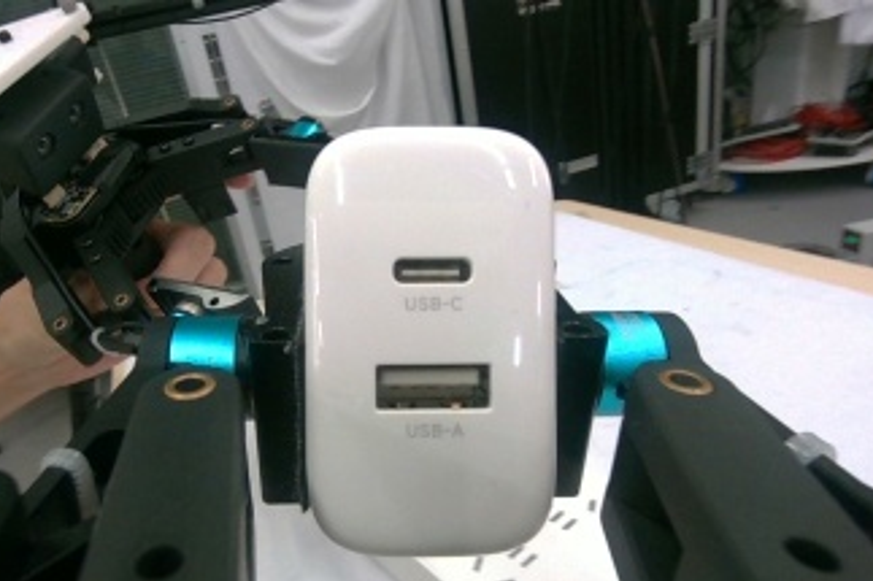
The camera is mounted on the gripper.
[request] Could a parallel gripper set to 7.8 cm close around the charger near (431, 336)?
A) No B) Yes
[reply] B
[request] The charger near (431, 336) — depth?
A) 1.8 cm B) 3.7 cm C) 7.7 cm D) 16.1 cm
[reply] C
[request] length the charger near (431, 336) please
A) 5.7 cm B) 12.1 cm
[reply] A
